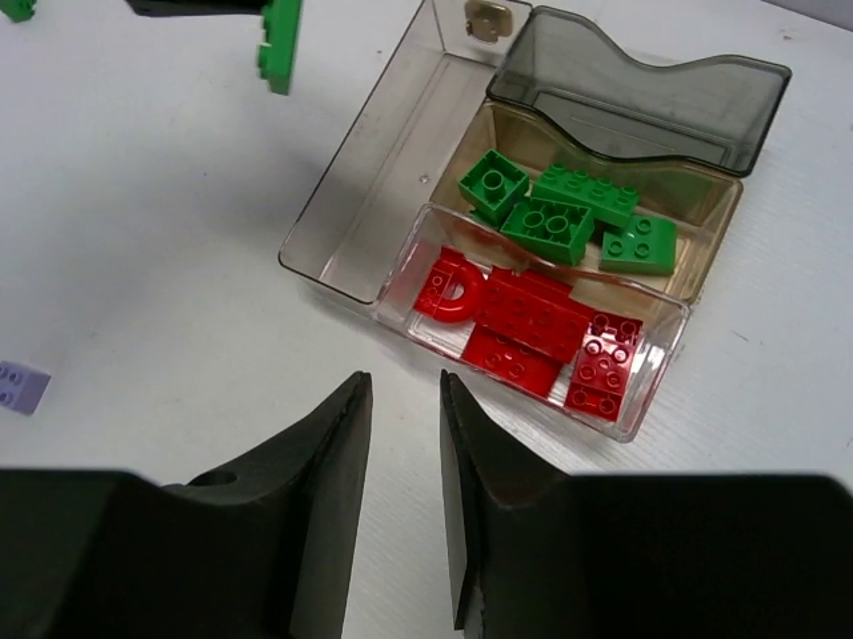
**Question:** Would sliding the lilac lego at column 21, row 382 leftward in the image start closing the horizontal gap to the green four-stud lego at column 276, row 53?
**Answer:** No.

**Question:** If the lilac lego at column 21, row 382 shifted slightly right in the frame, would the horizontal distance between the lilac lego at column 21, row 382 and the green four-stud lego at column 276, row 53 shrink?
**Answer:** Yes.

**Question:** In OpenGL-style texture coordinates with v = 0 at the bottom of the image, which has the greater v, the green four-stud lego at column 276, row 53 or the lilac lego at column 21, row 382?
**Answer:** The green four-stud lego.

